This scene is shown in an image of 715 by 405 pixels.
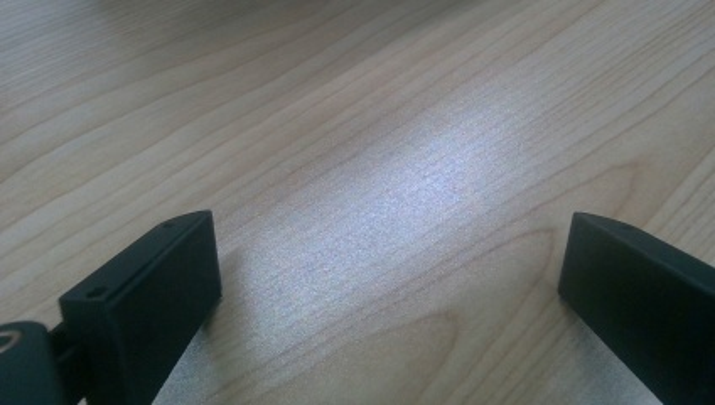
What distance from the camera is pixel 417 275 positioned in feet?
0.386

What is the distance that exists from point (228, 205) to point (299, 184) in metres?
0.026

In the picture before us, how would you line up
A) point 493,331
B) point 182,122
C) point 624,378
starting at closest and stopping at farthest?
point 624,378 < point 493,331 < point 182,122

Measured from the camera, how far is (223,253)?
0.121m

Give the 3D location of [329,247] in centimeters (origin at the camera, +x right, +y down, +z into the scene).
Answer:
(-0.9, 1.4, 12.2)

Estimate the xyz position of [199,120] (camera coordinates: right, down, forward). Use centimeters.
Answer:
(-6.3, -3.3, 14.6)

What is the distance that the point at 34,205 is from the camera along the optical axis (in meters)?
0.131

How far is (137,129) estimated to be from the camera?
144 millimetres

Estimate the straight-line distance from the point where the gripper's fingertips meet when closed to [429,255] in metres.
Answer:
0.019

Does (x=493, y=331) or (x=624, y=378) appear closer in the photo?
(x=624, y=378)

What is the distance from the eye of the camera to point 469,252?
12.2 centimetres

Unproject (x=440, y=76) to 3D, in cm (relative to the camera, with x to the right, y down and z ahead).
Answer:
(3.7, -5.5, 15.9)

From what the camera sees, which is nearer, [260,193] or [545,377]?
[545,377]

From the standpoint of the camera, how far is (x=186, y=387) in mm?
87

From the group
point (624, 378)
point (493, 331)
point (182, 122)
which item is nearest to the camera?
point (624, 378)

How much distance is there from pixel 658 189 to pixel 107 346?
0.171m

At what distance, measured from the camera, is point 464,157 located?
0.457 ft

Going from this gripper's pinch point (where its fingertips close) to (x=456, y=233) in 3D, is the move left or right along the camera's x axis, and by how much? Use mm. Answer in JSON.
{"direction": "right", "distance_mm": 24}

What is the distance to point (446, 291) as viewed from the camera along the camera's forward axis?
0.379 ft

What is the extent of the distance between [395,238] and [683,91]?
14.4 centimetres

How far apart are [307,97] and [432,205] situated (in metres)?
0.069

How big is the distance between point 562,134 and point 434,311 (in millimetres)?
90

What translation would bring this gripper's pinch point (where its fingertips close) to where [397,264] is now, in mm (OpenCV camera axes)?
(4, 12, 6)

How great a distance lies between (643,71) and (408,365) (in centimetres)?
16.4

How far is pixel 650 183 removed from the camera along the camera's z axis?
134 millimetres

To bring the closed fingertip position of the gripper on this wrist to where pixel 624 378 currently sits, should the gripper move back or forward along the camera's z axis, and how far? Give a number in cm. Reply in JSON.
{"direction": "back", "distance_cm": 2.5}
